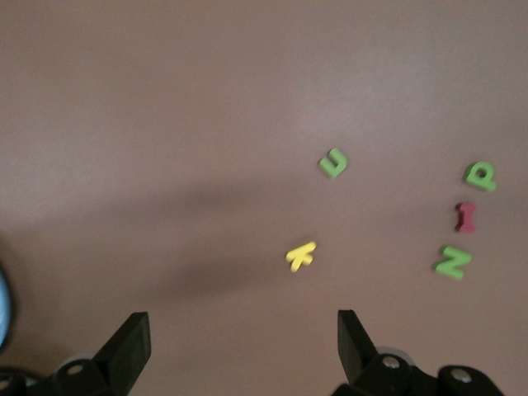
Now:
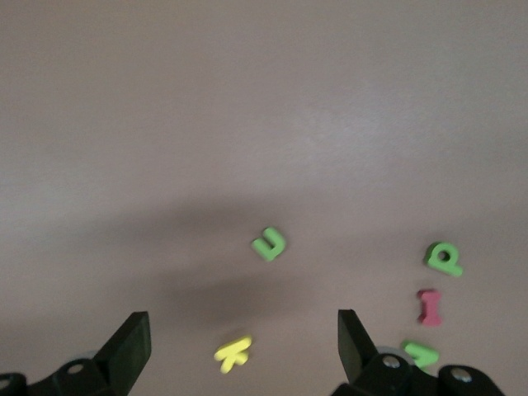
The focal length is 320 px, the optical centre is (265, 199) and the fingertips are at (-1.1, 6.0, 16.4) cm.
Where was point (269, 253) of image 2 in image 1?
[333, 171]
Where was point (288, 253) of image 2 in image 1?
[349, 170]
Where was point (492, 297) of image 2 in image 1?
[520, 208]
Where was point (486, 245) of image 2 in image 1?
[518, 164]
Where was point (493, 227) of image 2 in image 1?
[525, 148]
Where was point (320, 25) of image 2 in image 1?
out of view
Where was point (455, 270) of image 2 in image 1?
[490, 185]
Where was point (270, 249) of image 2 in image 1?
[334, 167]
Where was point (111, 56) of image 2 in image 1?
out of view
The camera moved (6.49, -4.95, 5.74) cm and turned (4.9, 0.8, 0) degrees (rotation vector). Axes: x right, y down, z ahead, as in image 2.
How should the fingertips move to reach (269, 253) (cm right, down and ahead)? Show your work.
Same point in image 1: (333, 171)
Lens distortion: small
With the camera's turn undone = (333, 171) rotated by (-4.9, -0.8, 0) degrees = (328, 198)
Parallax in x = 328 - 269 = 59 px
Pixels from centre = 328 - 265 = 63 px
Depth = (focal length × move right - pixels from centre × move ahead) / parallax = (320 × 6.49 - 63 × 5.74) / 59 = (2076.8 - 361.62) / 59 = 1715.18 / 59 = 29.1 cm
Right of the camera = (x - centre x) × depth / focal length = (269 - 265) × 29.1 / 320 = 0.4 cm
Down from the camera = (y - centre y) × depth / focal length = (253 - 199) × 29.1 / 320 = 4.9 cm
From the fingertips = (right, down, depth) - fingertips = (0.4, 4.9, 29.1) - (-1.1, 6.0, 16.4) = (1.5, -1.1, 12.7) cm
Between the fingers? no
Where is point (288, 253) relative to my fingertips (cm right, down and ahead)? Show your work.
Same point in image 1: (349, 170)
Lens distortion: small
With the camera's turn undone = (349, 170) rotated by (-4.9, -0.8, 0) degrees = (344, 198)
Parallax in x = 344 - 288 = 56 px
Pixels from centre = 344 - 265 = 79 px
Depth = (focal length × move right - pixels from centre × move ahead) / parallax = (320 × 6.49 - 79 × 5.74) / 56 = (2076.8 - 453.46) / 56 = 1623.34 / 56 = 29.0 cm
Right of the camera = (x - centre x) × depth / focal length = (288 - 265) × 29.0 / 320 = 2.1 cm
Down from the camera = (y - centre y) × depth / focal length = (253 - 199) × 29.0 / 320 = 4.9 cm
From the fingertips = (right, down, depth) - fingertips = (2.1, 4.9, 29.0) - (-1.1, 6.0, 16.4) = (3.2, -1.1, 12.6) cm
Between the fingers? no
